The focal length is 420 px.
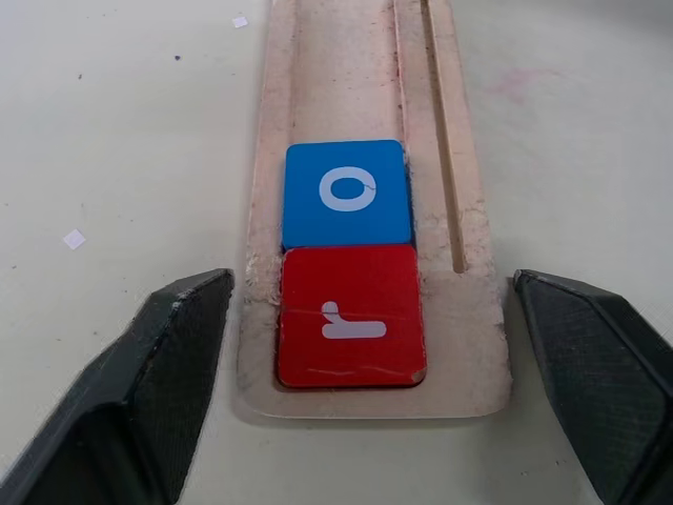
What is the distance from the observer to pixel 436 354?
0.091 metres

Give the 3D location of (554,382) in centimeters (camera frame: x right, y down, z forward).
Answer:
(4.5, 2.7, 8.5)

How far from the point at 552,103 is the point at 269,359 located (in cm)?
11.1

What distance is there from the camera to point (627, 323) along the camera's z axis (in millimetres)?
68

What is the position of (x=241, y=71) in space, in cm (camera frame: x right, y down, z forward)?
(-3.2, -6.1, 13.8)

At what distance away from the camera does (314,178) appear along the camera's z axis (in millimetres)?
104

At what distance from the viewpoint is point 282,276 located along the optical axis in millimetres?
96

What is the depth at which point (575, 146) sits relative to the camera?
11.9 centimetres

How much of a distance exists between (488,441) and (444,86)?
0.318 ft

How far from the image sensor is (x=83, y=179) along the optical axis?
0.123 meters

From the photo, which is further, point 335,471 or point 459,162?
point 459,162

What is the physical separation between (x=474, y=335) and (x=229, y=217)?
0.070 metres

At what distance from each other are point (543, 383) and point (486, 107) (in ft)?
0.263

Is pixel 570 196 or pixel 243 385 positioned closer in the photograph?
pixel 243 385

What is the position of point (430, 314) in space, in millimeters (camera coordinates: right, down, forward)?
(21, 14, 95)

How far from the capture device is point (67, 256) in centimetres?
11.3

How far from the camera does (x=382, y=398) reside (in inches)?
3.44

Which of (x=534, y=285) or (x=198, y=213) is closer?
(x=534, y=285)

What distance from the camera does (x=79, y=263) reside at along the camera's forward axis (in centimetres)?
11.2

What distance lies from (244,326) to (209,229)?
32mm

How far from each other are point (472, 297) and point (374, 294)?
24mm
